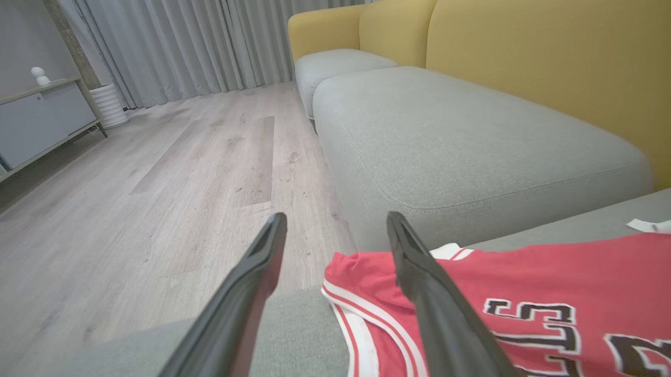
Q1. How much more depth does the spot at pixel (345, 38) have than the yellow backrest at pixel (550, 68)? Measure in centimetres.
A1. 154 cm

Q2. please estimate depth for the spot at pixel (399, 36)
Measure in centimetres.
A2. 148 cm

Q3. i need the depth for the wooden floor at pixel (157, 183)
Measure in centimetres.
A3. 131 cm

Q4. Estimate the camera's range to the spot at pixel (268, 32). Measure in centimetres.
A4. 281 cm

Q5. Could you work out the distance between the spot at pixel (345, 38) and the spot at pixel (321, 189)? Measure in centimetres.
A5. 179 cm

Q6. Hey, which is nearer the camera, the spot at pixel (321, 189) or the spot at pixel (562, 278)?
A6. The spot at pixel (562, 278)

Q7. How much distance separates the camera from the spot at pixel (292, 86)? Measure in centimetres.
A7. 280 cm

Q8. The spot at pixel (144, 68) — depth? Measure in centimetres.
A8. 274 cm

